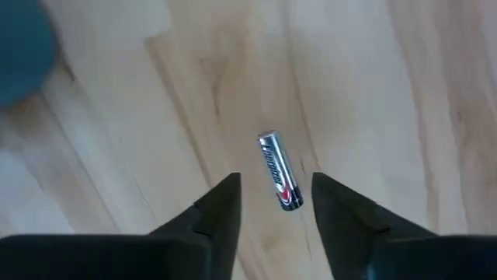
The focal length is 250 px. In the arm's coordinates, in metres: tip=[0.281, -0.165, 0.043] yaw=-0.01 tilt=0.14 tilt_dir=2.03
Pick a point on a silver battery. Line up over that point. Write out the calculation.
Silver battery: at (278, 171)
Where the gripper would land: (274, 156)
Offset right in the image ≈ 0.003 m
Offset up in the image ≈ -0.009 m
Image right, in the arm's axes = (cos(yaw), sin(yaw)) = (cos(-0.01), sin(-0.01)) = (1.000, -0.010)
Image up, in the arm's axes = (-sin(yaw), cos(yaw)) = (0.010, 1.000)
Move = offset right × image right + offset up × image up = 0.003 × (1.000, -0.010) + (-0.009) × (0.010, 1.000) = (0.003, -0.009) m
New position = tip + move = (0.281, -0.165) + (0.003, -0.009) = (0.284, -0.174) m
Distance to move = √(0.003² + (-0.009)²) = 0.009 m
Lined up before the move (within 0.02 m)? 0.009 < 0.02, so yes
